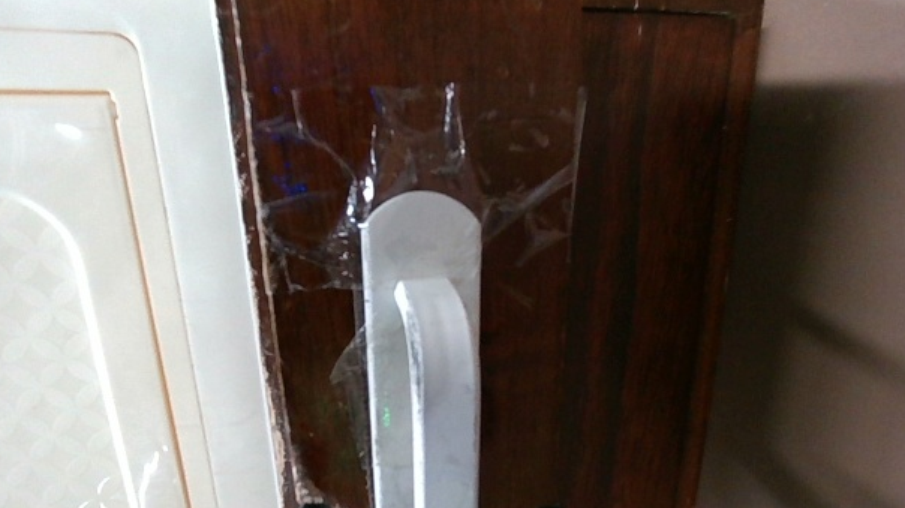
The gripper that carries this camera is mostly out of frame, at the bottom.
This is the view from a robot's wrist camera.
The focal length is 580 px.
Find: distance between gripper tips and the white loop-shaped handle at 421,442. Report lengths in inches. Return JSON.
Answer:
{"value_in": 1.6}
